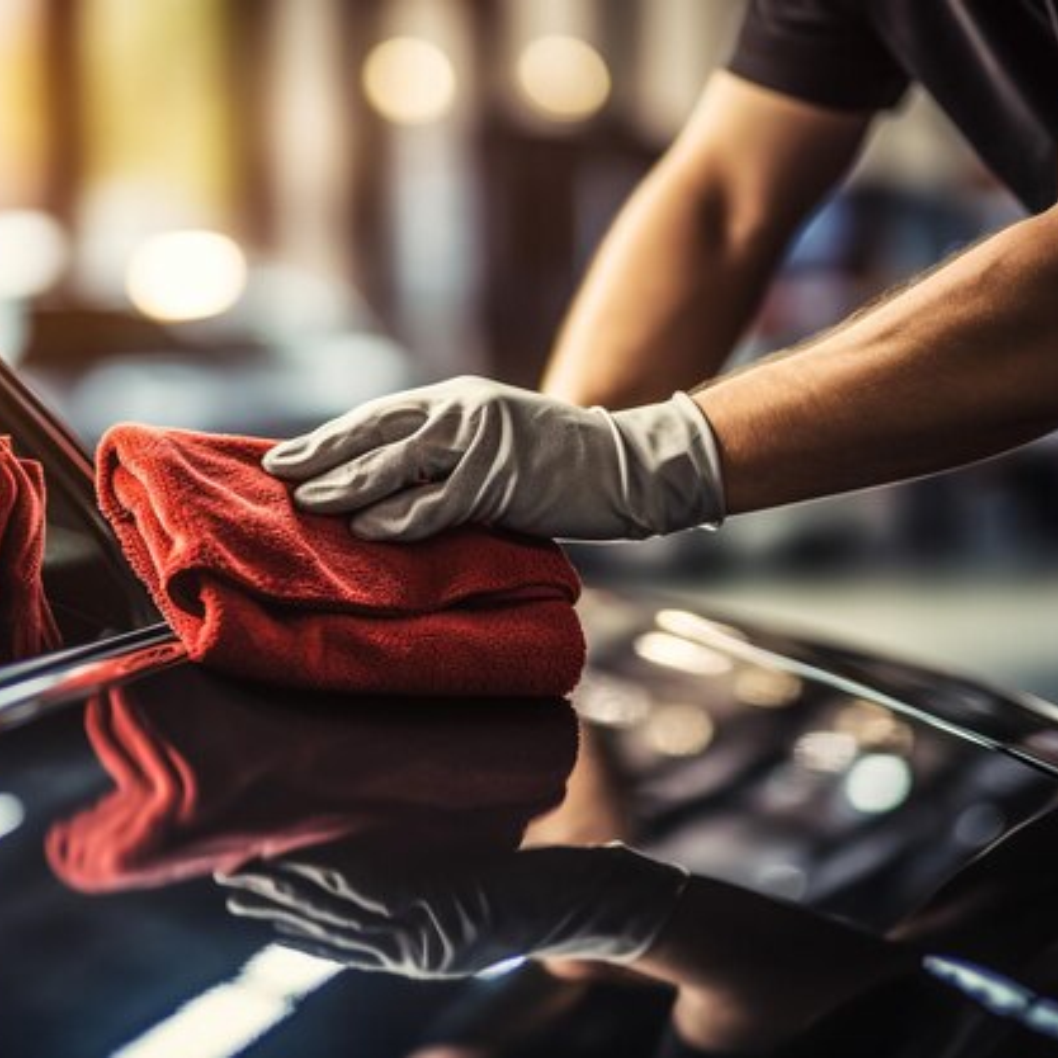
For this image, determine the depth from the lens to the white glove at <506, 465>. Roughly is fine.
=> 119 centimeters
